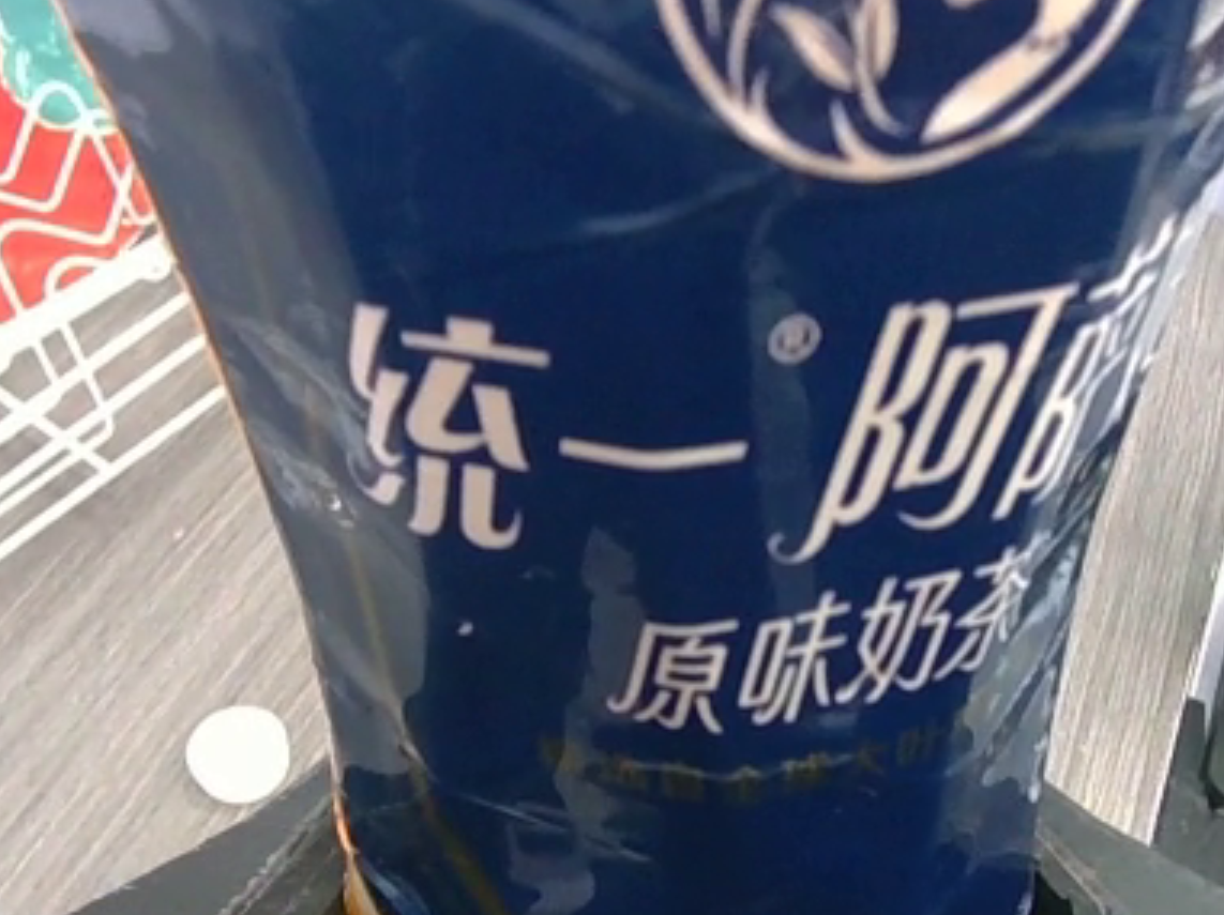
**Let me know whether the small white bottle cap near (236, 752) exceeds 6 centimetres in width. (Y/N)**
N

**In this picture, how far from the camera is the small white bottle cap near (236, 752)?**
41.9 centimetres

